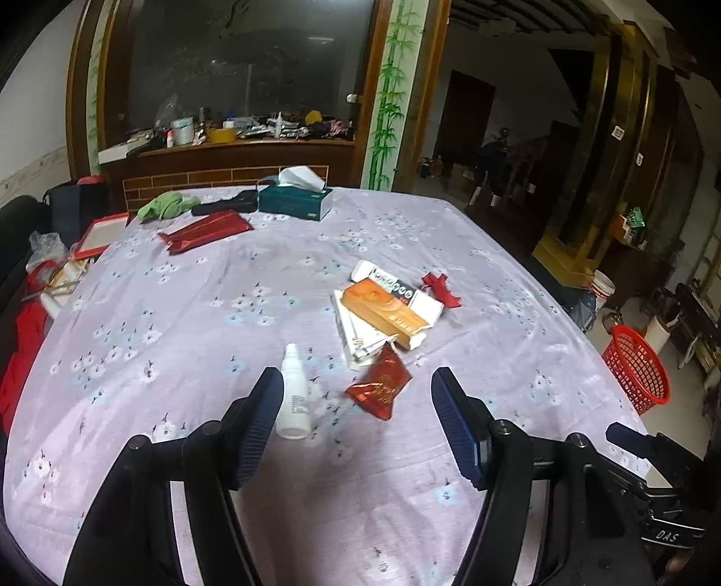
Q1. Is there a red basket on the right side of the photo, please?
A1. Yes, there is a red basket on the right side.

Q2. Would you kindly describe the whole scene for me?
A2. A large table with a pale, flower-patterned cloth stands in a room, holding a few packages, a bottle and a tissue box. Behind it there is a wood-framed window with a cluttered ledge, and a dim area with gold-coloured pillars to the right. Black gripper parts are visible along the bottom of the photo.

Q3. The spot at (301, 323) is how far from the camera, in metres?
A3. 0.329 m

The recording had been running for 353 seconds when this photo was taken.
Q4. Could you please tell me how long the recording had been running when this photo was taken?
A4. It had been running for 353 seconds.

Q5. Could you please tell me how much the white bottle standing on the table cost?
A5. I'm sorry, but I can't tell its price from a photo.

